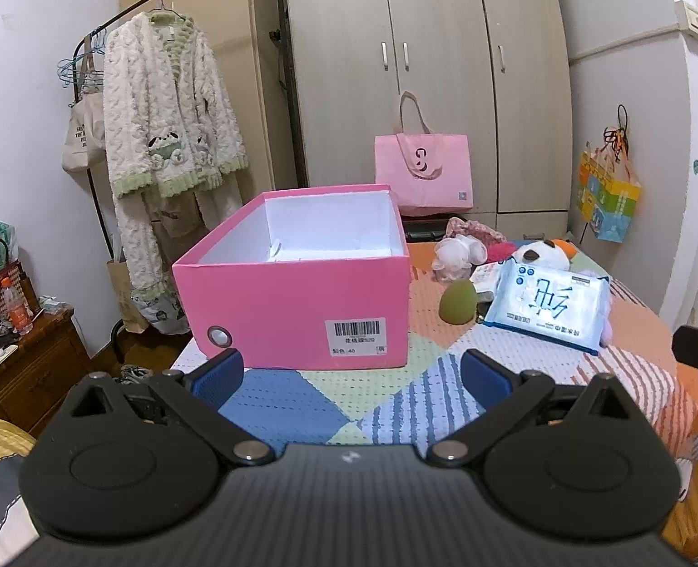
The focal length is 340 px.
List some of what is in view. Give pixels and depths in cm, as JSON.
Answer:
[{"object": "pink box", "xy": [299, 283], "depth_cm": 26.8}]

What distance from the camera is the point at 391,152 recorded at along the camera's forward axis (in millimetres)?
1055

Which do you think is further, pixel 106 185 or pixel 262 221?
pixel 106 185

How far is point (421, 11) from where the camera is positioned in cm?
87.8

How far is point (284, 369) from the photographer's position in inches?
12.37

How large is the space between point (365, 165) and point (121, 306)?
1214 mm

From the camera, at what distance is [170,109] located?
0.846 metres

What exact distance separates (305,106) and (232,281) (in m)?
1.006

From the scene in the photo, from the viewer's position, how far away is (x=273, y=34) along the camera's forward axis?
1.149 meters

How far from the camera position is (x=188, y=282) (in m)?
0.276

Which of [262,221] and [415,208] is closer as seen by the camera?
[262,221]

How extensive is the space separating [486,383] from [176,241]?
61.58 inches

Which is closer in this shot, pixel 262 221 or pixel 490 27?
pixel 262 221

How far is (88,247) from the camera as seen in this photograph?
3.905 ft

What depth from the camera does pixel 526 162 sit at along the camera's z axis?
1104mm

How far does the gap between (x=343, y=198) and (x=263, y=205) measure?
0.129 m

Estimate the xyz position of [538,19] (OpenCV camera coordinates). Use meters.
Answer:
(0.722, -0.987, 0.830)

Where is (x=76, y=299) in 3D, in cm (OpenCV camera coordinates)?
(-118.8, 8.4, 112.4)
